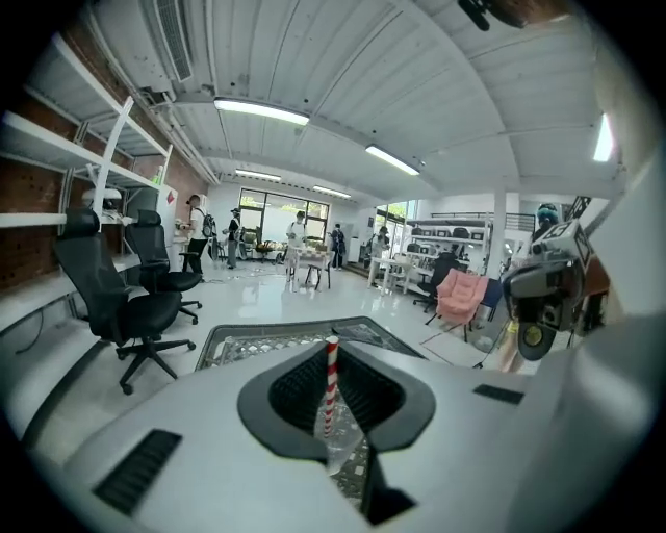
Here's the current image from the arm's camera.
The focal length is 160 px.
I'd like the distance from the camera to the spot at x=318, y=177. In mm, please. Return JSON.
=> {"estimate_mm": 3728}
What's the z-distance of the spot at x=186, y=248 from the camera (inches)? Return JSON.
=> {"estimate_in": 90.9}
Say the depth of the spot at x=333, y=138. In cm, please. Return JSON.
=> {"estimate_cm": 232.0}
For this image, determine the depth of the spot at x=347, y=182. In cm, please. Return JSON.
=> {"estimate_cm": 410.2}
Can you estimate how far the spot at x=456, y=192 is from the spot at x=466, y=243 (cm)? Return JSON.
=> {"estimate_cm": 151.0}
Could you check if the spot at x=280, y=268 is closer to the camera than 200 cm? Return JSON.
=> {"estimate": false}
